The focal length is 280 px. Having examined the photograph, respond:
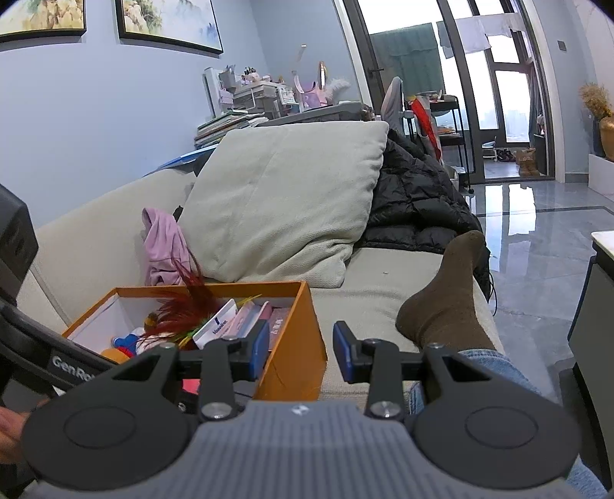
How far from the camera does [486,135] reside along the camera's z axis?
108.90 inches

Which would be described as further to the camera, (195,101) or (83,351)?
(195,101)

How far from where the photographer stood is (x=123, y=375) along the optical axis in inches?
2.59

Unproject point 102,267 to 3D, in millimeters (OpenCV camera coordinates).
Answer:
(-422, 18, 505)

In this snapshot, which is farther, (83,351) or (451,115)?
(451,115)

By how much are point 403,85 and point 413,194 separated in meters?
2.67

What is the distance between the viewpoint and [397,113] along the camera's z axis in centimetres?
135.8

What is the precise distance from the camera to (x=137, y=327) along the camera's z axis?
0.38 m

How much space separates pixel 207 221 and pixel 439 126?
6.604ft

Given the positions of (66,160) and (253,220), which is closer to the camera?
(253,220)

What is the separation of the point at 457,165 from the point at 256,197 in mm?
2145

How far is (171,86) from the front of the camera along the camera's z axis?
40.62 inches

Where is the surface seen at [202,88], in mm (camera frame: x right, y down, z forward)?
(-515, -881, 1236)

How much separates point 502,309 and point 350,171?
769 millimetres

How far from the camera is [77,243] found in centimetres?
47.8

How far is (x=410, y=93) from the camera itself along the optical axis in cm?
247.7

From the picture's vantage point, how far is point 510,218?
4.610ft

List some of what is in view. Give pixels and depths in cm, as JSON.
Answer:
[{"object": "black quilted puffer jacket", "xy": [414, 199], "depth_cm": 55.1}, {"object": "large beige fabric cushion", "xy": [283, 199], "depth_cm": 52.3}, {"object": "crumpled lilac garment", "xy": [165, 246], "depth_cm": 55.1}, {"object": "pale sofa", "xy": [383, 276], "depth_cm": 45.0}]
